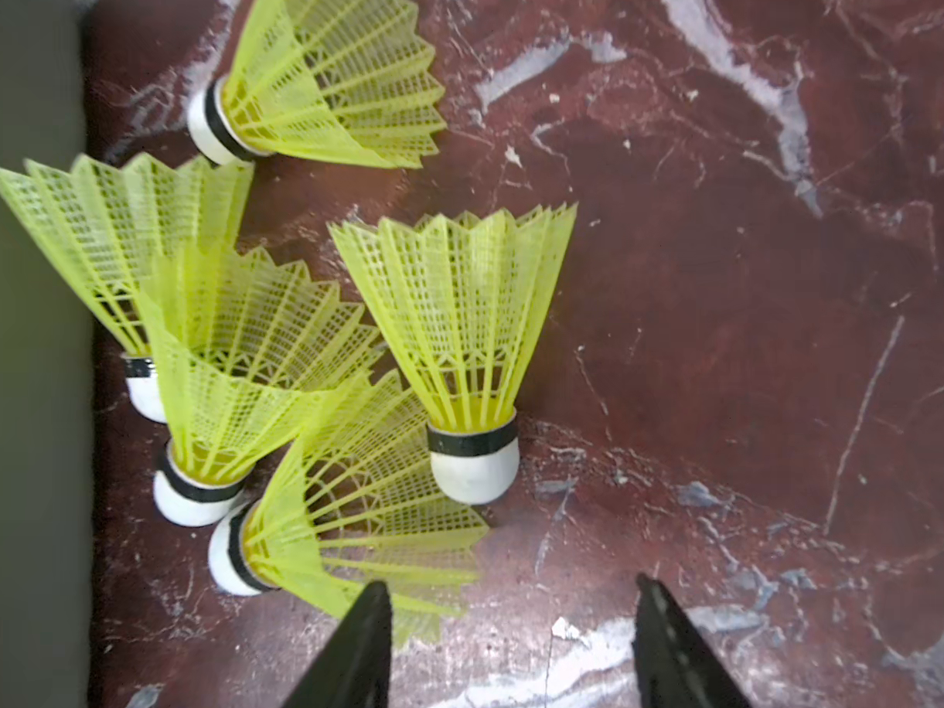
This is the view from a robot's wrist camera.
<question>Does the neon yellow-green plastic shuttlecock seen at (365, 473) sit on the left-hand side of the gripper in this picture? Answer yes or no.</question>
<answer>yes</answer>
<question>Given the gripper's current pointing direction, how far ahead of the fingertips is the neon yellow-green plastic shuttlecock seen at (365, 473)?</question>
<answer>Roughly 6.6 cm ahead of the tips.</answer>
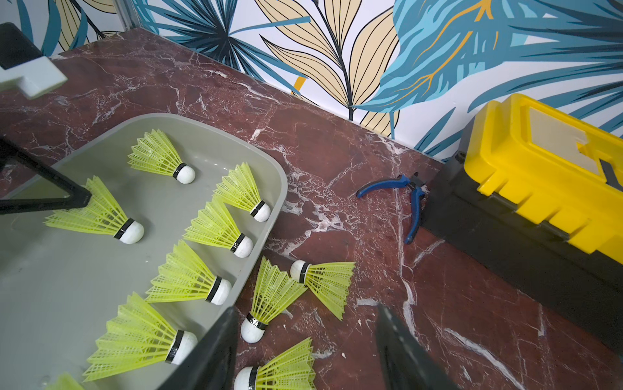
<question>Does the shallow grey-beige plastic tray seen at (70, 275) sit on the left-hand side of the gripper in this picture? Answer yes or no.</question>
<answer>yes</answer>
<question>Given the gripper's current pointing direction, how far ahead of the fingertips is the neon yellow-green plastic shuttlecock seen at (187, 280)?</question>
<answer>Roughly 10.2 cm ahead of the tips.</answer>
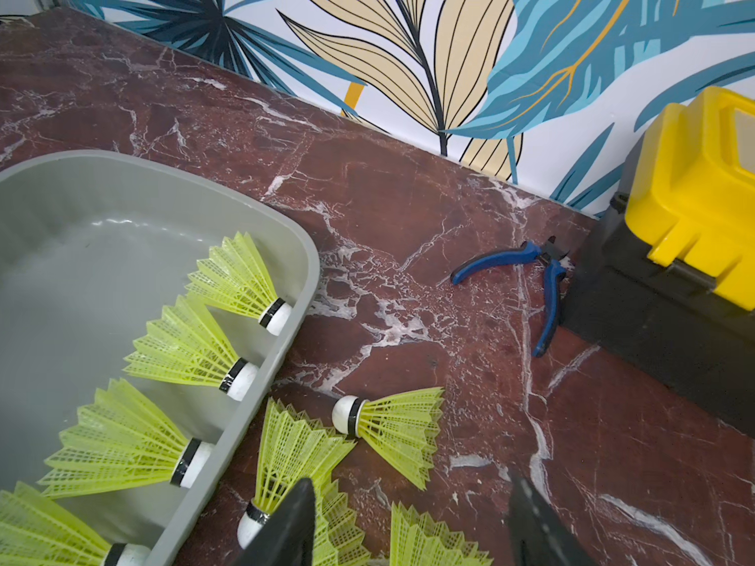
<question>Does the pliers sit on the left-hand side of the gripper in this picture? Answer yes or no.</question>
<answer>no</answer>
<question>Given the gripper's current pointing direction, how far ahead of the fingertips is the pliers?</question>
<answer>Roughly 30.1 cm ahead of the tips.</answer>
